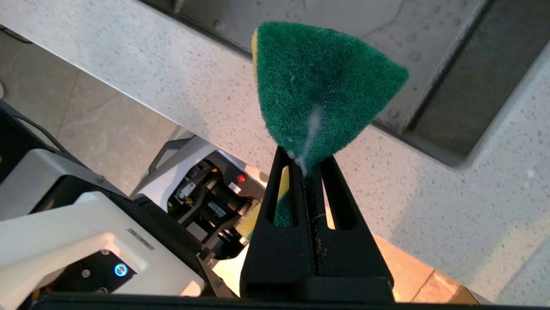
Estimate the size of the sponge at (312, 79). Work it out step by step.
True size ≈ 5.2 cm
Edges: (259, 26), (362, 129)
Size in pixels = √((362 - 259)² + (129 - 26)²) = 146 px
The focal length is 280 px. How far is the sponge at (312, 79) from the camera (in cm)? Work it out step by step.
Depth = focal length · true size / size in pixels = 280 · 5.2 / 146 = 10.0 cm
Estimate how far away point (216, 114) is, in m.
0.311
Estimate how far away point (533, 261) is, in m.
0.280
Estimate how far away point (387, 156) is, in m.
0.288
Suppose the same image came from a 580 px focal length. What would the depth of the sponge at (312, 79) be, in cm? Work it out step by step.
Depth = focal length · true size / size in pixels = 580 · 5.2 / 146 = 20.7 cm
